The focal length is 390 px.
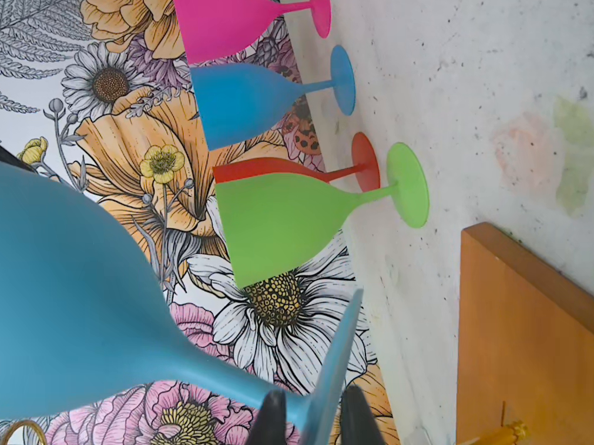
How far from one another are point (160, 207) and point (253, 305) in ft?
0.66

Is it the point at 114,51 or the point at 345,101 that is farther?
the point at 114,51

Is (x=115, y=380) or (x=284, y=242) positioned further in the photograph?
(x=284, y=242)

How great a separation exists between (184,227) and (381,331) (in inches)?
12.95

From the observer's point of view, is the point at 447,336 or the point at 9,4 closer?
the point at 447,336

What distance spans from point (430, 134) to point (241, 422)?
49.3cm

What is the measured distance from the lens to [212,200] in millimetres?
636

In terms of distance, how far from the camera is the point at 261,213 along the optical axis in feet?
0.99

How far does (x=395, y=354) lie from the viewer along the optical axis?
0.53m

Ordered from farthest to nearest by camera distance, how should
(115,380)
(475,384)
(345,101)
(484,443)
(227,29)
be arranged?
(345,101) → (227,29) → (475,384) → (484,443) → (115,380)

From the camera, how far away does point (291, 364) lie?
2.044ft

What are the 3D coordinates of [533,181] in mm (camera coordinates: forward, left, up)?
(207, -129, 21)

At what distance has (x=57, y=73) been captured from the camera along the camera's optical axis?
629mm

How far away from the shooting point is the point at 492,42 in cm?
20.9

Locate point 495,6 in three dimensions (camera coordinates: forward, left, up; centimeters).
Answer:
(20.0, -10.7, 10.9)

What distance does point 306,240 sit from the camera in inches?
12.55

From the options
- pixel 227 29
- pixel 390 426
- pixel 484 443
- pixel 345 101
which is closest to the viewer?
pixel 484 443

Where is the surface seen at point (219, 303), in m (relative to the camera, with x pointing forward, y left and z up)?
(0.621, 0.117, -0.113)

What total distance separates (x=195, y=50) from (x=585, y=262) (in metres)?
0.40

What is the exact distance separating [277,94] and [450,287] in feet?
0.82

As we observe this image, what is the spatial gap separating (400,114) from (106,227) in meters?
0.27

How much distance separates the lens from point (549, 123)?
0.19 metres

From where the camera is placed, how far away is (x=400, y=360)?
0.51 meters
